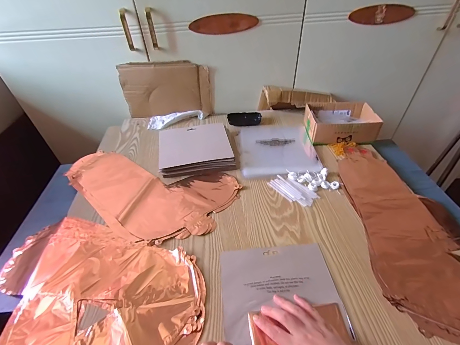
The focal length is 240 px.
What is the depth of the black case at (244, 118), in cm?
78.9
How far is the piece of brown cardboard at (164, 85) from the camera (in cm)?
78.0
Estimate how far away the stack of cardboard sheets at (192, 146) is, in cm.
67.0
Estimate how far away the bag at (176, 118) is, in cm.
79.9
